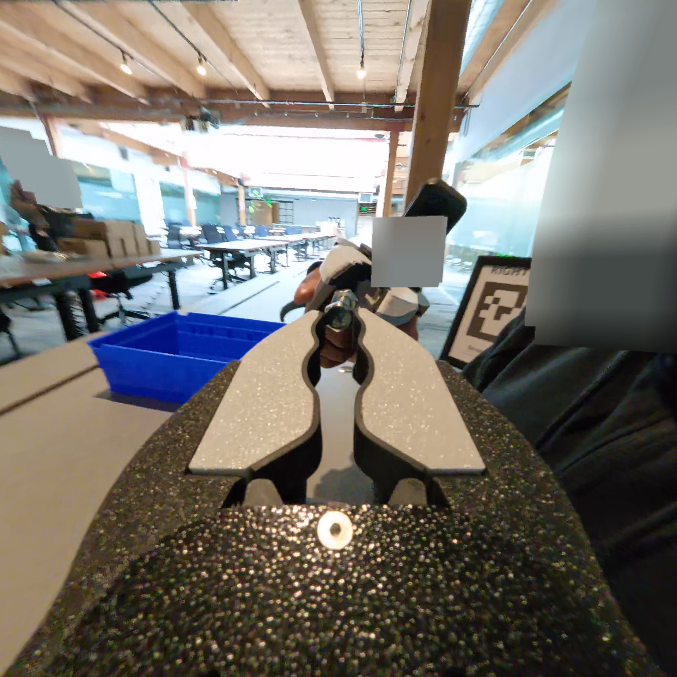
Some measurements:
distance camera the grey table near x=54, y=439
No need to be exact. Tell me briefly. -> The depth of the grey table near x=54, y=439 is 41 centimetres.
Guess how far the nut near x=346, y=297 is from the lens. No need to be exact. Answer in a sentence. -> The camera sees the nut near x=346, y=297 at a depth of 15 centimetres.
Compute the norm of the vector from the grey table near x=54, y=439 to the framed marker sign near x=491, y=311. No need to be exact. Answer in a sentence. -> As the crow flies, the grey table near x=54, y=439 to the framed marker sign near x=491, y=311 is 88 centimetres.
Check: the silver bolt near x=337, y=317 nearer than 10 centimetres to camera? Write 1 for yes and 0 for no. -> 0
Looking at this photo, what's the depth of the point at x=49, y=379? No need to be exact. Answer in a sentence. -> The distance from the camera to the point at x=49, y=379 is 55 centimetres.
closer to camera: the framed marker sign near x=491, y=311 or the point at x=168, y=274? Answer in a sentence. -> Depth-wise, of the framed marker sign near x=491, y=311 and the point at x=168, y=274, the nearer is the framed marker sign near x=491, y=311.
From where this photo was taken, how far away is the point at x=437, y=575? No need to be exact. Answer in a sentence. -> From where the picture was taken, the point at x=437, y=575 is about 4 centimetres away.
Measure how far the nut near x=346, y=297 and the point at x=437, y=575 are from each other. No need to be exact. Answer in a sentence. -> Measured point to point, the nut near x=346, y=297 and the point at x=437, y=575 are 12 centimetres apart.
